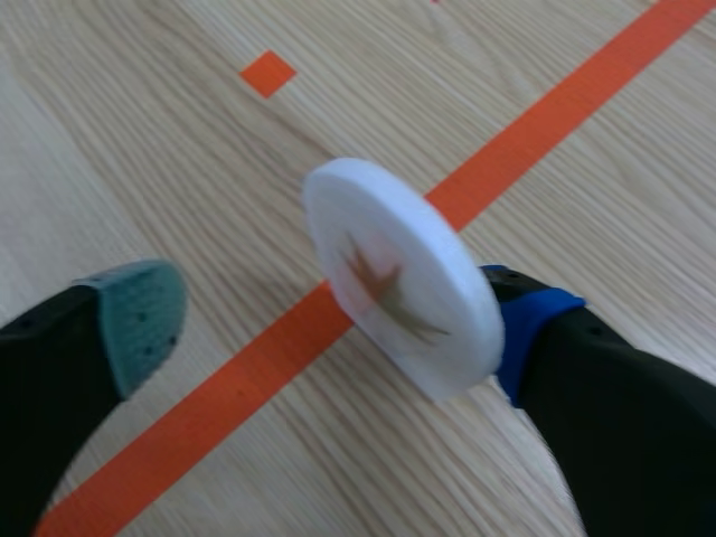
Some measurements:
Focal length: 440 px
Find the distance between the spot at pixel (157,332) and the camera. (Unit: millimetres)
112 mm.
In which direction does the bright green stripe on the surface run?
The stripe is orange-red rather than green, and it runs diagonally from the lower left to the upper right.
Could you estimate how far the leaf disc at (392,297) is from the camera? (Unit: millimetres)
103 mm.
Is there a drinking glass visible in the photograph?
No, there is not.
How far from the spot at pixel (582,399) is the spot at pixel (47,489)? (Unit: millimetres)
104 mm.
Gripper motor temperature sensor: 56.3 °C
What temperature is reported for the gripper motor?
The reported gripper motor temperature is 56.3 °C.
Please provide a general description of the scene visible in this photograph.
A pale, rounded object bearing a brownish star-like or leaf-like mark appears above a light surface with a wood-grain pattern. An orange-red stripe runs diagonally across the surface, and a small patch of similar colour lies apart from it. Dark gripper parts enter from the left and right edges, one with a teal tip and the other with a blue band.
